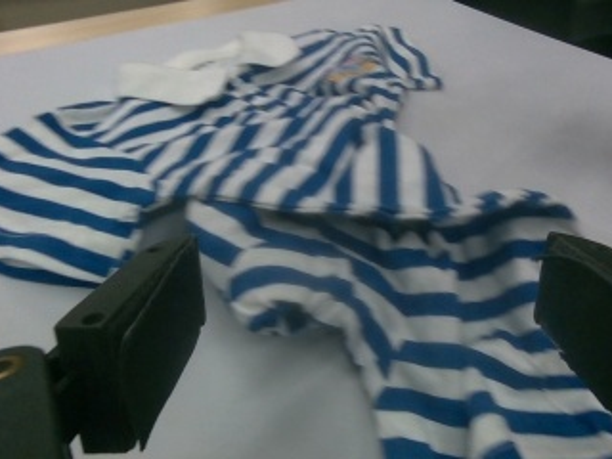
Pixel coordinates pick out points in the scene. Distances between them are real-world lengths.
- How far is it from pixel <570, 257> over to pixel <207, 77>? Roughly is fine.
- 262 millimetres
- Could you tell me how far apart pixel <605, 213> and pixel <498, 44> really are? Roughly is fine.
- 240 millimetres
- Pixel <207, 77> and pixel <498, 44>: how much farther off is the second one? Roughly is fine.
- 113 millimetres
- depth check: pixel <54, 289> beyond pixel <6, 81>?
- no
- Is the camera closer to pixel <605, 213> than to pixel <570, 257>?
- no
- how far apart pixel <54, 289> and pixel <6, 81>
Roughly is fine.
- 195 millimetres
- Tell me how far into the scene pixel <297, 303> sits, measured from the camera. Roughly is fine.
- 152 millimetres
